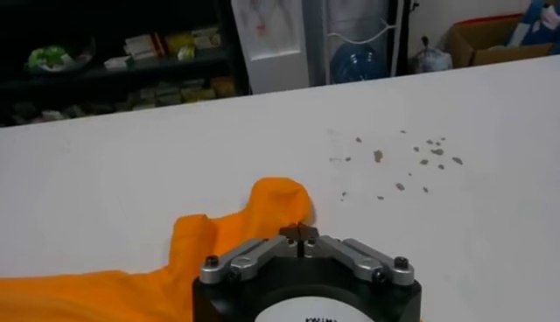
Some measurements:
Check which of the surface at (470,204) and the surface at (265,66) is farther from the camera.
Answer: The surface at (265,66)
Check which of the surface at (28,82) and the surface at (234,206) is farther from the camera.
Answer: The surface at (28,82)
Check which of the surface at (278,160) and the surface at (512,64) is farther from the camera.
Answer: The surface at (512,64)
Can you measure the surface at (28,82) to the surface at (180,248)?
Answer: Around 74.4 in
Please compute the straight-line distance between the surface at (278,160) and the surface at (512,64).
Answer: Around 13.1 in
Quick check: how far is the surface at (234,206) from the surface at (470,204)?
Answer: Around 7.8 in
the depth at the surface at (180,248)?
Answer: Around 9.5 in
